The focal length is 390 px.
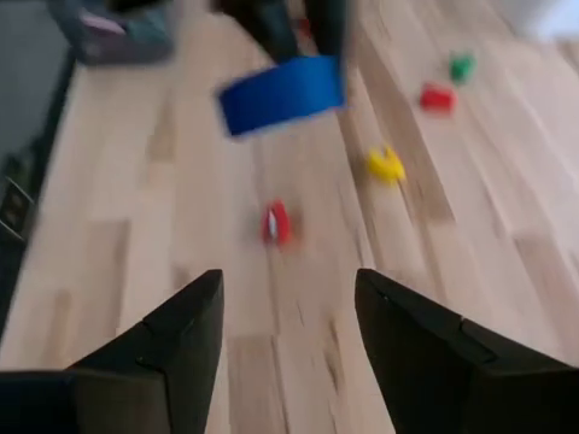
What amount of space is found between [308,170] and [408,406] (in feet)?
1.120

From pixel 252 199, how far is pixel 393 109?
0.677ft

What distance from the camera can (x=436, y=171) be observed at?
414mm

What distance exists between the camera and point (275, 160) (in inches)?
16.37

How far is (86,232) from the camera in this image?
1.178 feet

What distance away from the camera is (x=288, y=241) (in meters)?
0.362

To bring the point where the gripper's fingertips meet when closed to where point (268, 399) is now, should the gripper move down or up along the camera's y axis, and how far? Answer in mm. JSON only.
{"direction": "down", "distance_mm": 117}

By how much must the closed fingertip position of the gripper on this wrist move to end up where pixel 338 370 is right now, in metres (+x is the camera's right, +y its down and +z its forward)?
(0.035, 0.100, 0.193)

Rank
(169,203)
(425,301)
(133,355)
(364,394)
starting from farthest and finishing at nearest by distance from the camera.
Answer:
(169,203)
(364,394)
(425,301)
(133,355)

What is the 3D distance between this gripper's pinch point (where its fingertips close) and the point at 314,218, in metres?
0.269

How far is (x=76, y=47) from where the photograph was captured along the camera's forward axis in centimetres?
46.0

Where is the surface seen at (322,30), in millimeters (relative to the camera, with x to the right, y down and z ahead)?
(16, -91, 190)

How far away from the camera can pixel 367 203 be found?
1.281 feet

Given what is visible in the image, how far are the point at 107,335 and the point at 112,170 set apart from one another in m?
0.179

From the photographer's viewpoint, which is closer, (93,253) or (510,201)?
(93,253)

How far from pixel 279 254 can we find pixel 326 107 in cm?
19.5

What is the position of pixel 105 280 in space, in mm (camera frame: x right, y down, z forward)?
(-164, 56, 333)

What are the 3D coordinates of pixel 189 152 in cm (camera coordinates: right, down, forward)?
(-10.9, -7.1, 41.8)

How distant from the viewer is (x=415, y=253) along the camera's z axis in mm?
362

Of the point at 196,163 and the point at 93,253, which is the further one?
the point at 196,163

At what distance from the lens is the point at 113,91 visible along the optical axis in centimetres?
46.9

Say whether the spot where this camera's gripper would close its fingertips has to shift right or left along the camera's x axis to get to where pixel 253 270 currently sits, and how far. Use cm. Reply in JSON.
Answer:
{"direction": "left", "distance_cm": 3.4}

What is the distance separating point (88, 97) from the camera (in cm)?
46.2

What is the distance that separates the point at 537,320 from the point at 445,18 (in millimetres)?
436

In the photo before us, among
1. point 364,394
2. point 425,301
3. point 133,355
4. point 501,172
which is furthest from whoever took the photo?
point 501,172

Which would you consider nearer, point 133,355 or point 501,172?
point 133,355

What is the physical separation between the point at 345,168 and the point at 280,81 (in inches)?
9.85
